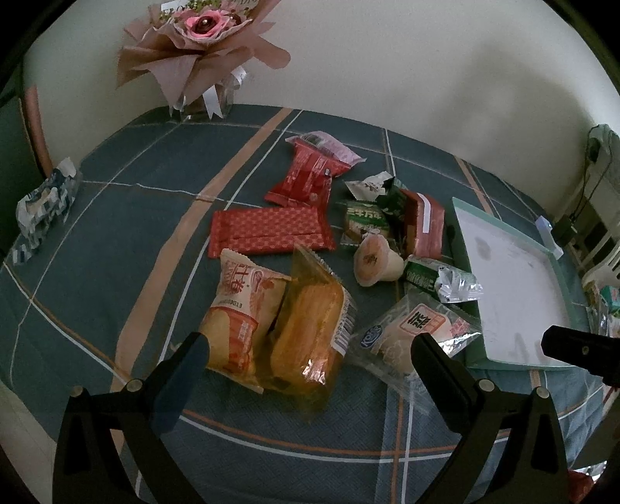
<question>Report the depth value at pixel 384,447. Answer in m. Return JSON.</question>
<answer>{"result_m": 0.130}</answer>
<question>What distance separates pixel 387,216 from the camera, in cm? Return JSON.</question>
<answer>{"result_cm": 24.4}</answer>
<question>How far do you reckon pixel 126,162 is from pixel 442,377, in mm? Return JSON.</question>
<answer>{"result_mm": 477}</answer>
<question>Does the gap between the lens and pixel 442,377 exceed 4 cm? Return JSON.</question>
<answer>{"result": true}</answer>
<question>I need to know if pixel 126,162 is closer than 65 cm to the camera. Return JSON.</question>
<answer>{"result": true}</answer>
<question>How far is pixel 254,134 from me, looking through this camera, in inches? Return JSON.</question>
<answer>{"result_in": 14.3}</answer>
